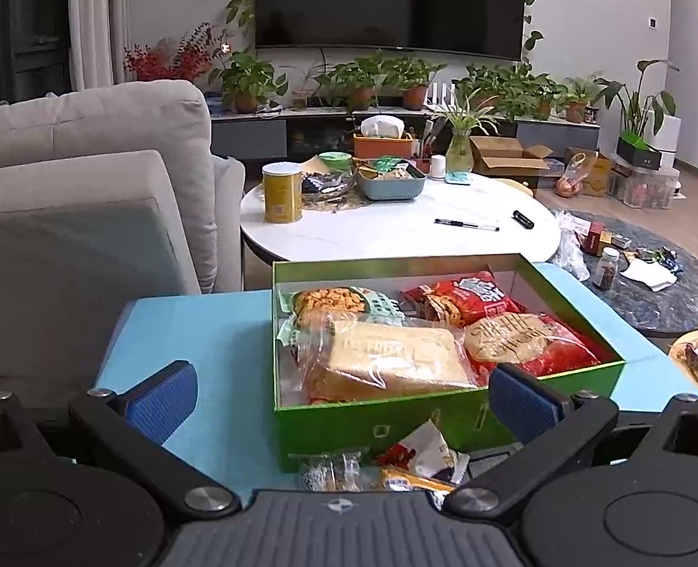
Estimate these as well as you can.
Input: Looking at this photo, what's the depth of the spot at pixel column 678, row 30 (mm)?
Output: 2852
Input: For this image, determine the depth of the spot at pixel column 546, row 212. (in mm)
Output: 1067
Input: Of the two, the spot at pixel column 624, row 337 and the spot at pixel column 581, row 47, which one is farther back?
Output: spot at pixel column 581, row 47
Input: does the spot at pixel column 170, row 231 sit further than 200 mm away from the lens
Output: yes
